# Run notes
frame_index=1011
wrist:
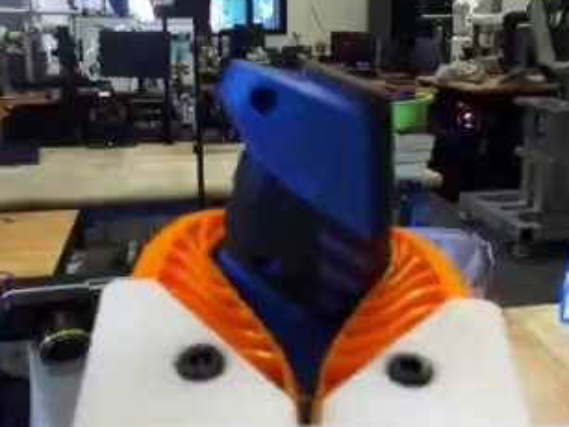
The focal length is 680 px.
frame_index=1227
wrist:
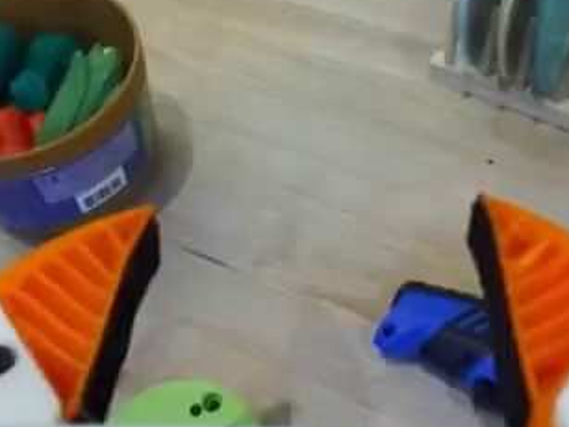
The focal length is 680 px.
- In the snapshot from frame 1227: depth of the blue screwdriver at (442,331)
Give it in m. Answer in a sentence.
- I'd estimate 0.35 m.
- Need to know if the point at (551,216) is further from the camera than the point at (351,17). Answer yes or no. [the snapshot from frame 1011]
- No
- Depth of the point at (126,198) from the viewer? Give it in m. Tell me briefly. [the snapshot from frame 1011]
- Maybe 2.14 m.
